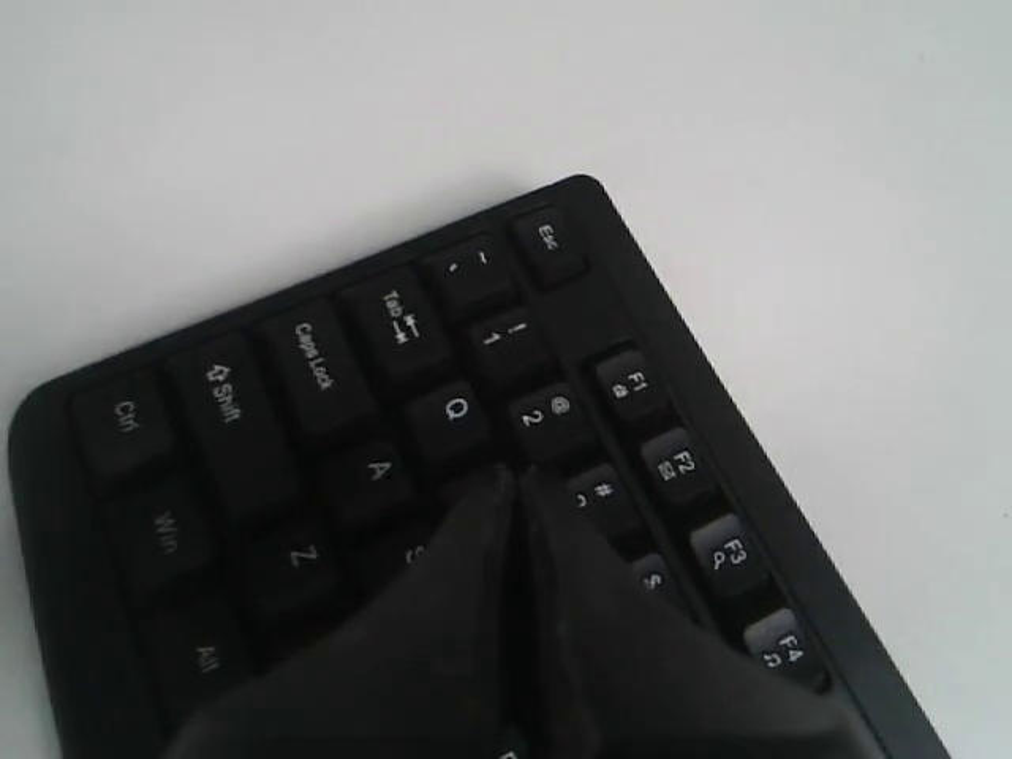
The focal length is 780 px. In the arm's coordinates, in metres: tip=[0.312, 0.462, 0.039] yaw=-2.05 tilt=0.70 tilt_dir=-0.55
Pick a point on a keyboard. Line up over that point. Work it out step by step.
Keyboard: pixel (230, 481)
Going straight down, the gripper lands at: (492, 584)
Error right in the image ≈ -0.052 m
Error up in the image ≈ 0.017 m
Image right, in the arm's axes = (cos(yaw), sin(yaw)) = (cos(-2.05), sin(-2.05)) = (-0.461, -0.887)
Image up, in the arm's axes = (-sin(yaw), cos(yaw)) = (0.887, -0.461)
Move = error right × image right + error up × image up = -0.052 × (-0.461, -0.887) + 0.017 × (0.887, -0.461) = (0.039, 0.038) m
Target = tip + move = (0.312, 0.462) + (0.039, 0.038) = (0.351, 0.500) m
Length of the move = √(0.039² + 0.038²) = 0.054 m
Already lined up (within 0.02 m)? 0.054 ≥ 0.02, so no
